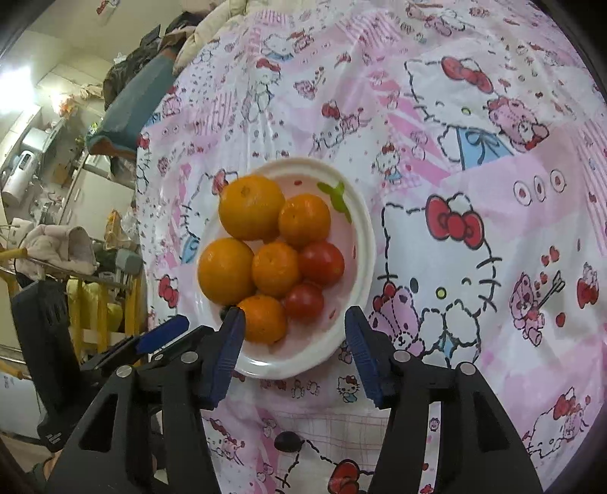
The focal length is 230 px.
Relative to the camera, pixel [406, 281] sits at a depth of 13.9 cm.
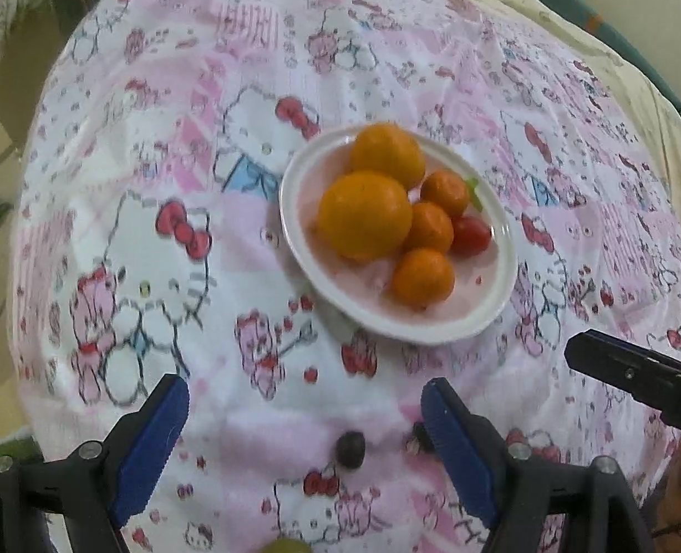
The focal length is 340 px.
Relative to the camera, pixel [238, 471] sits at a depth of 16.2 cm.
